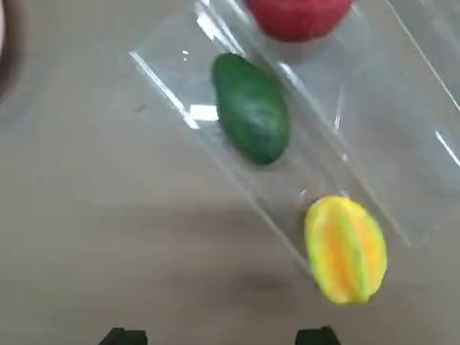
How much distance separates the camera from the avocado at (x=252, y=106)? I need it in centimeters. 29.5 cm
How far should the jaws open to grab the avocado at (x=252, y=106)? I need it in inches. 2.2 in
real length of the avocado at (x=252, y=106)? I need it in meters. 0.090 m
